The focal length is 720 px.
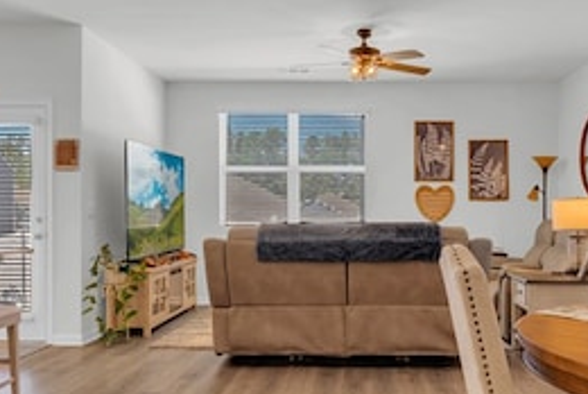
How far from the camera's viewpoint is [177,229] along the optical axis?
754 cm

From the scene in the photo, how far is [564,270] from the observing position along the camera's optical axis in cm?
582

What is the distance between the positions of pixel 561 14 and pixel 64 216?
416 cm

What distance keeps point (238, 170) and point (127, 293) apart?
273 cm

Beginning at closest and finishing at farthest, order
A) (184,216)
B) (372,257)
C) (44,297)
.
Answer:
(372,257) → (44,297) → (184,216)

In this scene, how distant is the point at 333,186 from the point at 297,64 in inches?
68.0

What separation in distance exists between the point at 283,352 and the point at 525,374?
1.64 metres

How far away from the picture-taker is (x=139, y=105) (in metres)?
7.35

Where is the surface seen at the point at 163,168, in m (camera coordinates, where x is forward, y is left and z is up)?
(7.12, 1.24, 0.27)

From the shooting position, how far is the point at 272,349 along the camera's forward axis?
5.02 metres

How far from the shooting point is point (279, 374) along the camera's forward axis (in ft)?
15.7

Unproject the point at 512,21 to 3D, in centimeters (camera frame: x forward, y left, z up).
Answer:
(552, -169, 135)

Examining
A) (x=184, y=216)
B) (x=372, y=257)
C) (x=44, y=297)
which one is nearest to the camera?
(x=372, y=257)

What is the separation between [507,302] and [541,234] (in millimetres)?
1247

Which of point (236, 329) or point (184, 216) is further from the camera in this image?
point (184, 216)

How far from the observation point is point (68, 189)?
5912 mm

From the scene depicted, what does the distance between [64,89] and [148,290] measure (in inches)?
69.6

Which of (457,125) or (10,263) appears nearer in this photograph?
(10,263)

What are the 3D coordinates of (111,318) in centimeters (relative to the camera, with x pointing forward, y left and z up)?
(591, 145, -97)

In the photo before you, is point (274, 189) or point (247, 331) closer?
point (247, 331)

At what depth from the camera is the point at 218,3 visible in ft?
17.0

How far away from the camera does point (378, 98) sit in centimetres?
826

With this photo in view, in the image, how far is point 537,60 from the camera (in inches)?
274
